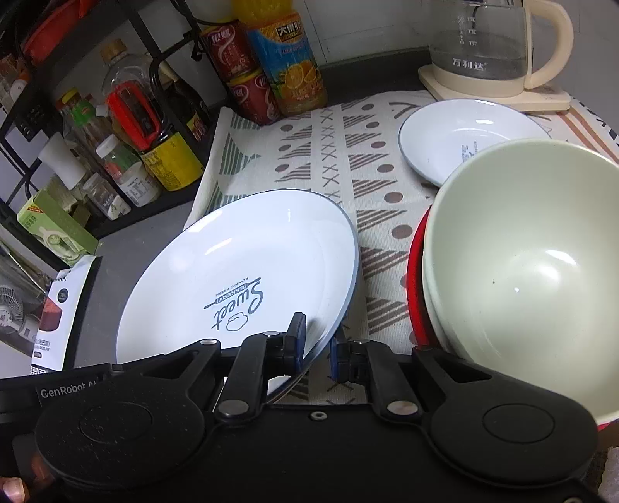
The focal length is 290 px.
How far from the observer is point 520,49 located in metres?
0.221

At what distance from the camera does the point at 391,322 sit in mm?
206

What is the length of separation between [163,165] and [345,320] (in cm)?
30.3

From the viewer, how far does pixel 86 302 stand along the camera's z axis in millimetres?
354

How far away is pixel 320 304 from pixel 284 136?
0.310 m

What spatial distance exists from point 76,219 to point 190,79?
0.358 meters

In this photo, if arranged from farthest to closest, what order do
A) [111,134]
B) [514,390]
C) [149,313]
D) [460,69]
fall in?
1. [111,134]
2. [460,69]
3. [149,313]
4. [514,390]

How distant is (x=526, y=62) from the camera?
0.238m

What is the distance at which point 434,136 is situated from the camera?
0.944ft

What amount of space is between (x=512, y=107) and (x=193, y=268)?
0.417 metres

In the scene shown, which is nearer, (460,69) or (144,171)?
(460,69)

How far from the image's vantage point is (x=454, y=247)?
139mm

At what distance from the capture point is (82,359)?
0.958 feet

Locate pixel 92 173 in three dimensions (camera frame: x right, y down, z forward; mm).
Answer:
(-397, -144, 376)

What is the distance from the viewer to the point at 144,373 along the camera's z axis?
6.5cm

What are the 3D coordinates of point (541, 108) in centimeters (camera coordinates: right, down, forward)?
(30.6, -20.1, 26.6)

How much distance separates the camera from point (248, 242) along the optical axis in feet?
0.741

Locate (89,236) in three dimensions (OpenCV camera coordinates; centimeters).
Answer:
(-43.0, -3.5, 41.5)

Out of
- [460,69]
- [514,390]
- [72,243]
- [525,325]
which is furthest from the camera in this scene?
[72,243]

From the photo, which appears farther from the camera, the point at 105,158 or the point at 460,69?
the point at 105,158

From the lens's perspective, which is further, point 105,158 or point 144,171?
point 144,171

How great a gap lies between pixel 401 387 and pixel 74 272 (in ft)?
1.744

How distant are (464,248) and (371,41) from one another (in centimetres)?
43.3
